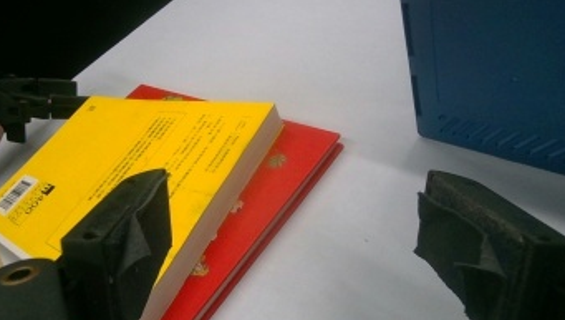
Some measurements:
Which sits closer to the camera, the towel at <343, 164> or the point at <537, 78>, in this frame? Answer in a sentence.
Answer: I can't tell, because I don't see any towel.
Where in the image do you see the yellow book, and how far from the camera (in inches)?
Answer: <141, 145>, 9.9 inches
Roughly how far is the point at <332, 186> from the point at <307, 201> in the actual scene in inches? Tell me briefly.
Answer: Looks like 0.6 inches.
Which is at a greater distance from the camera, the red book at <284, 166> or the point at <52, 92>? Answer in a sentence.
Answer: I'd go with the point at <52, 92>.
